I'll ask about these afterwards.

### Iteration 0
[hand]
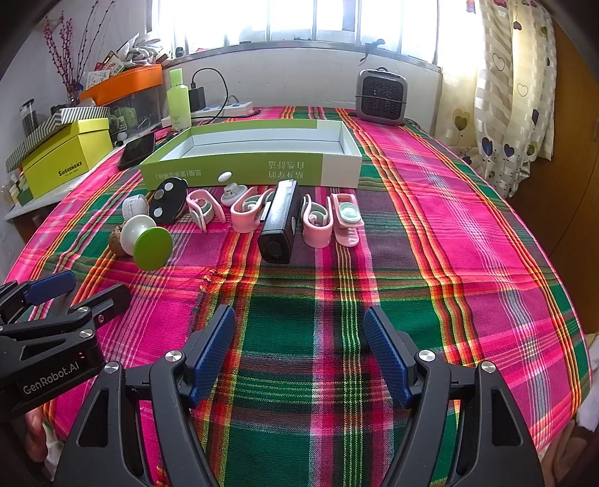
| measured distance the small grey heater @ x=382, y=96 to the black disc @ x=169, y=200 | 48.7 centimetres. |
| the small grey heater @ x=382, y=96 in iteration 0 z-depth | 40.7 centimetres. |

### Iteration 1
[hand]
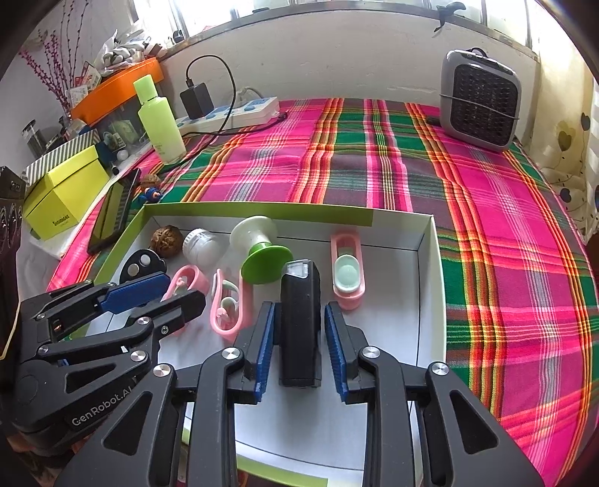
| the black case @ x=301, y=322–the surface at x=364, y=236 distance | 7.6 centimetres. |
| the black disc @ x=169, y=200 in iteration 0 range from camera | 18.3 centimetres. |
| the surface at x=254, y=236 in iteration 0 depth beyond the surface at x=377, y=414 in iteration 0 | 8.7 centimetres. |
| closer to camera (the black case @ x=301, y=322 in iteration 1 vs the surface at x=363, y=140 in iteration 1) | The black case @ x=301, y=322 in iteration 1. |
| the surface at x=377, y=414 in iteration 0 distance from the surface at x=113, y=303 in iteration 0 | 15.6 centimetres. |
